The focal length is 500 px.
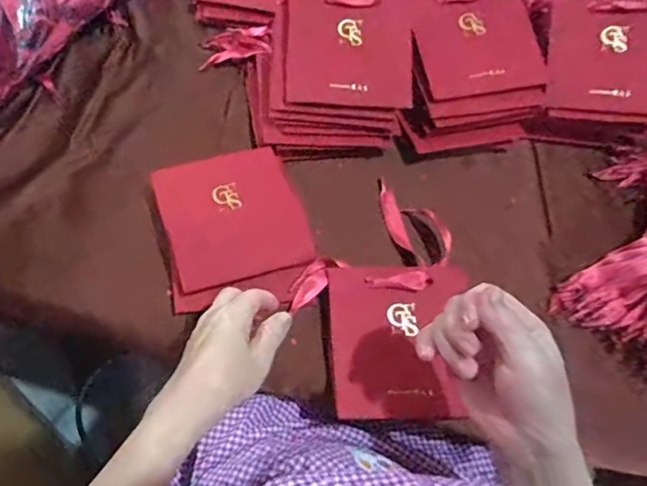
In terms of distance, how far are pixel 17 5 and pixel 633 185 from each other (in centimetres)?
74.9

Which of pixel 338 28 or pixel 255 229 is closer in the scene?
pixel 255 229

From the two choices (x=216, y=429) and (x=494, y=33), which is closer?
(x=216, y=429)

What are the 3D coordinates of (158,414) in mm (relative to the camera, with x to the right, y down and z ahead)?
(-118, 121, 348)

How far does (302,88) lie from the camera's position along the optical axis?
56.2 cm

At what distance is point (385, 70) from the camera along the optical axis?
22.91 inches

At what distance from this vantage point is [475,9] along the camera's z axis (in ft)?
2.01

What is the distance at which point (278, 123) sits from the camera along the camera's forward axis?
56.3cm

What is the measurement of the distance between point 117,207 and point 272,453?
0.32 metres

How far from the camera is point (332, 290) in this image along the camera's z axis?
1.660ft

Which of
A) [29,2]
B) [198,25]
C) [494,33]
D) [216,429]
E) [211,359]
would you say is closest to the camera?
[211,359]

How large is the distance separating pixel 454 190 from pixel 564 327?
181 millimetres

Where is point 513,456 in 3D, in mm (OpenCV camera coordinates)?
(125, 145, 383)

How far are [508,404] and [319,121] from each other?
1.117 ft

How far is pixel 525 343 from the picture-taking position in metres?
0.36

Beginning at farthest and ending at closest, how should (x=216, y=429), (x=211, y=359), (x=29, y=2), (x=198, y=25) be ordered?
(x=198, y=25), (x=29, y=2), (x=216, y=429), (x=211, y=359)

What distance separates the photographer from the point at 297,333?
0.51 metres

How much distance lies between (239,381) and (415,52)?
1.406ft

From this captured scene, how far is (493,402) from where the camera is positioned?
381mm

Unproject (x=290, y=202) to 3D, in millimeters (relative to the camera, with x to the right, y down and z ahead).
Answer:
(-37, -42, 529)

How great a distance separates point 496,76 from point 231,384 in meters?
0.45

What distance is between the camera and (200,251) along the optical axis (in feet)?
1.61

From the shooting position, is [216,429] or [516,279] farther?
[516,279]
